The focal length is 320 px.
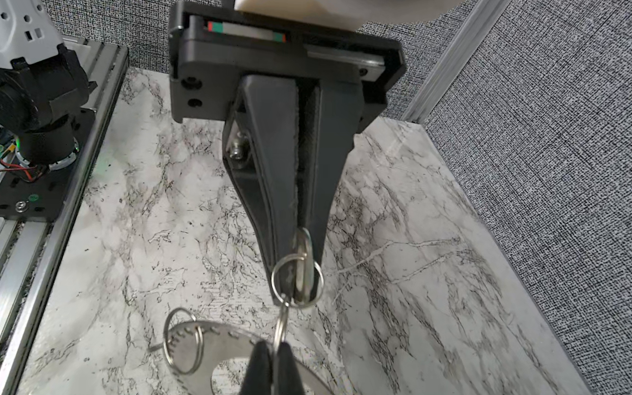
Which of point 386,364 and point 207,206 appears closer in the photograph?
point 386,364

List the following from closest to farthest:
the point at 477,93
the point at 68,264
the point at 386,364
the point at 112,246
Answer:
the point at 68,264 < the point at 112,246 < the point at 386,364 < the point at 477,93

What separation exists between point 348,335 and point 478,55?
0.67 m

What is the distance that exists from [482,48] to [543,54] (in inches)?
5.43

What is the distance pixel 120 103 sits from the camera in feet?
1.65

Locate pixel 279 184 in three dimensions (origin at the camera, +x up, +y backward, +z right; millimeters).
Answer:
(5, -116, -14)

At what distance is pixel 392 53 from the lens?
146 mm

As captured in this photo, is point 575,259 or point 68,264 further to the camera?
point 575,259

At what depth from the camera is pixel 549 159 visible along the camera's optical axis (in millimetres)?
630

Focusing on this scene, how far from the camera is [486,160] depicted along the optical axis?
0.74 m

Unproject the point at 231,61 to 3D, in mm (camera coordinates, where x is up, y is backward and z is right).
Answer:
(46, -108, -31)

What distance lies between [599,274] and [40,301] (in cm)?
76.6

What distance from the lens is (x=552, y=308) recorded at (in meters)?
0.61

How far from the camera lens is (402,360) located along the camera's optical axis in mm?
429

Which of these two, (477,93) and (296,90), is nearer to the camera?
(296,90)

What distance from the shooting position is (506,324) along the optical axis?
539 mm

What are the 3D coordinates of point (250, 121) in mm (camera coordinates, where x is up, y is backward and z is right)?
(27, -114, -25)

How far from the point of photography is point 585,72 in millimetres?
589

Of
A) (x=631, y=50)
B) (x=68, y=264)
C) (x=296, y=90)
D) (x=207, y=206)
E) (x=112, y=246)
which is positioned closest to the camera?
(x=296, y=90)

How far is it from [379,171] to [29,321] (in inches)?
22.92

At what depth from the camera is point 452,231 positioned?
63.2cm

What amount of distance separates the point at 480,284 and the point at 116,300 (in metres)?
0.54

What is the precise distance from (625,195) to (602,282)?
0.13 metres
